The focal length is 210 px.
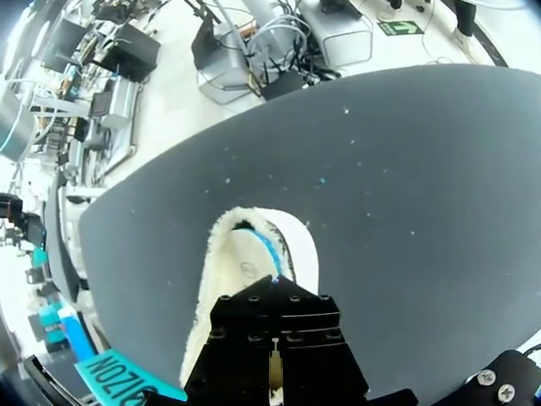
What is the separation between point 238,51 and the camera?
0.729m

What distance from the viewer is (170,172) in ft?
0.740

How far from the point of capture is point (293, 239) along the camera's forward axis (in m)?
0.139

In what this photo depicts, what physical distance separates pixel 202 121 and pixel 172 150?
3.490 feet

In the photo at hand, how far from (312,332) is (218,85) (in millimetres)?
966

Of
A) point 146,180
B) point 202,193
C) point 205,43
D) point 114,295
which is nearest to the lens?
point 202,193

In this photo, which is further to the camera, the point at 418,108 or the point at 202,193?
the point at 202,193

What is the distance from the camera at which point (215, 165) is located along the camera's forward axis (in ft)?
0.656

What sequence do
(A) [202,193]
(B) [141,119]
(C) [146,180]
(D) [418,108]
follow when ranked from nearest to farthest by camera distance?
(D) [418,108] < (A) [202,193] < (C) [146,180] < (B) [141,119]

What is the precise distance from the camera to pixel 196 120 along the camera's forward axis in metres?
1.172

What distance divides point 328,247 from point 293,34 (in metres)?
0.942

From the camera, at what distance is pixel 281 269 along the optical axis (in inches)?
4.93

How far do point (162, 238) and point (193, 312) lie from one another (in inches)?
3.88

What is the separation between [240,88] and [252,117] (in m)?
0.820

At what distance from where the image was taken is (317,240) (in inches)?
6.37

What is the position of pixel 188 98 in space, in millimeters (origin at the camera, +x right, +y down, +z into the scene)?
(-574, -726, 1222)

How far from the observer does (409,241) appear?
0.134 m

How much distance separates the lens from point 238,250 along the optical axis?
0.138m

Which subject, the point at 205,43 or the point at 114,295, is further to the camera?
the point at 205,43

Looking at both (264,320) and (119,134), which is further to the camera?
(119,134)

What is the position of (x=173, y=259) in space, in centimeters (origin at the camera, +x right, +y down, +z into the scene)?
(-11.6, 6.7, 22.2)

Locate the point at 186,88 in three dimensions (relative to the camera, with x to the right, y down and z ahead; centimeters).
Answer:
(-61.3, -82.8, 124.1)

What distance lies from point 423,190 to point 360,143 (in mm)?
64
